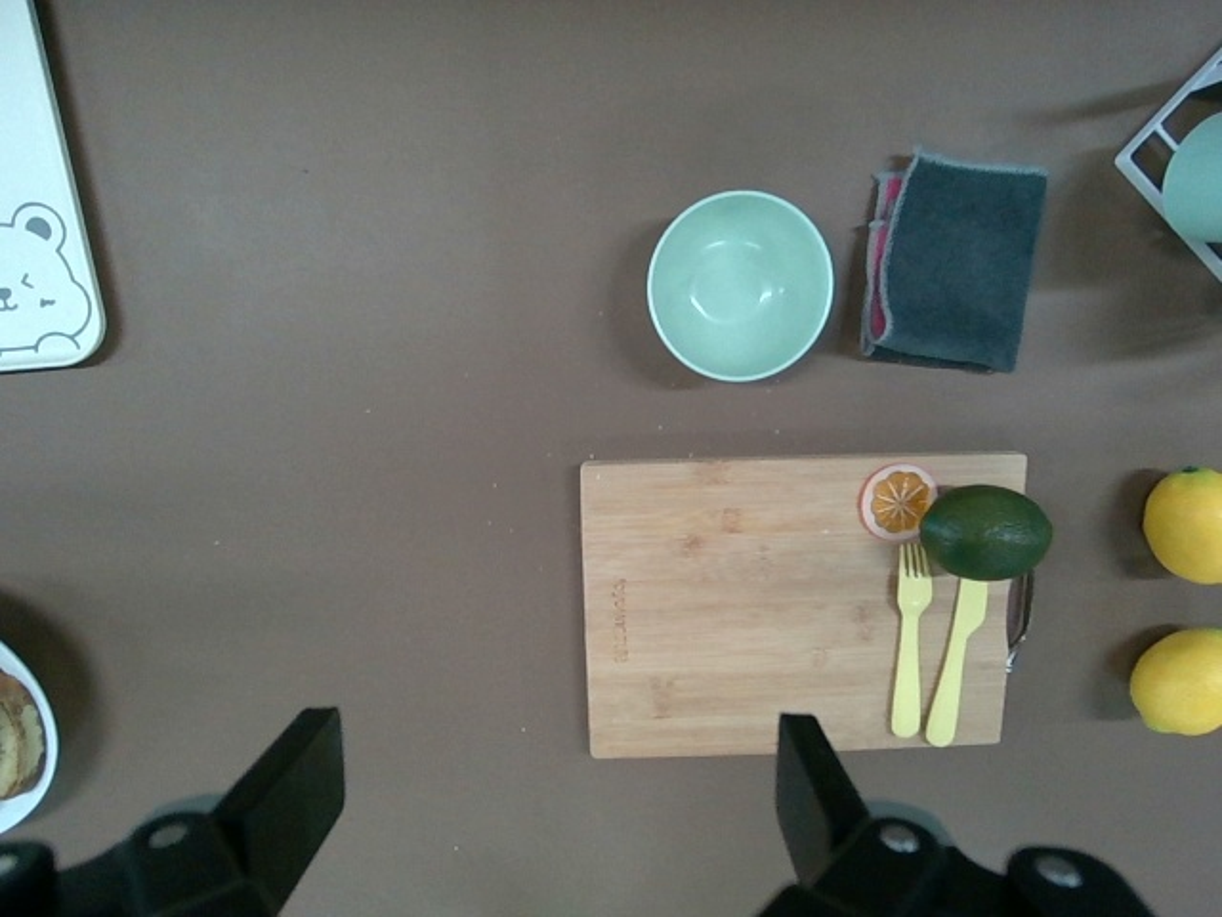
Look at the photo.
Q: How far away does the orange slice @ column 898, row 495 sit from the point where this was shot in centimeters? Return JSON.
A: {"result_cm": 54.1}
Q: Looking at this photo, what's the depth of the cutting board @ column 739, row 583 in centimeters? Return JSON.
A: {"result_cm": 55.8}
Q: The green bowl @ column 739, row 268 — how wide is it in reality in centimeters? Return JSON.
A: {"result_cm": 11.9}
